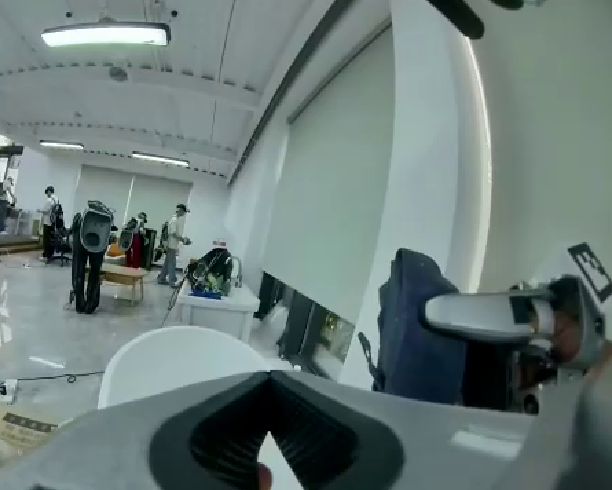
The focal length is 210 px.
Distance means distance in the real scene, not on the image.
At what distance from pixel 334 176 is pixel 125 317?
2.619 metres

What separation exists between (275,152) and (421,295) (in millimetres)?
2214

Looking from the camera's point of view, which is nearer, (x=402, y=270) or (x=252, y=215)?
(x=402, y=270)

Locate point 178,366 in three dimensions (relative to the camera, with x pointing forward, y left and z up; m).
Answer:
(0.768, 0.602, -0.579)

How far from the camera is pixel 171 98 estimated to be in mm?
2123

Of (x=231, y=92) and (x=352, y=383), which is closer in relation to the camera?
(x=352, y=383)

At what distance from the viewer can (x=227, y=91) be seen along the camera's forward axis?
6.478 feet

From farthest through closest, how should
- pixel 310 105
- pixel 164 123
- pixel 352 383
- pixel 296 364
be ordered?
pixel 164 123 → pixel 310 105 → pixel 296 364 → pixel 352 383

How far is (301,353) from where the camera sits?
4.406 ft

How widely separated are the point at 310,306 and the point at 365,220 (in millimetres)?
741

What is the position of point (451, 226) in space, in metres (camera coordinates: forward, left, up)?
(0.394, -0.297, 0.043)

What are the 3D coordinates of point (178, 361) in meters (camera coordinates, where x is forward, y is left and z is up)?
(0.780, 0.605, -0.555)

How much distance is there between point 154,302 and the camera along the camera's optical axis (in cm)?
244.9

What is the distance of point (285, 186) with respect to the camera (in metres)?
1.839

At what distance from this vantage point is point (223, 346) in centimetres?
92.7

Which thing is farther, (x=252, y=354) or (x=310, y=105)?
(x=310, y=105)

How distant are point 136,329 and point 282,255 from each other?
70.76 inches

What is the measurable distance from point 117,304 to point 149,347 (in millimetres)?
2194

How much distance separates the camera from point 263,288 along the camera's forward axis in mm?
2016

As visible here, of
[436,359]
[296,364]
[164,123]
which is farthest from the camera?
[164,123]

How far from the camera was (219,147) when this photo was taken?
11.842ft

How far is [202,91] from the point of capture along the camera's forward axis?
1866 mm

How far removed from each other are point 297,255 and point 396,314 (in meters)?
1.199
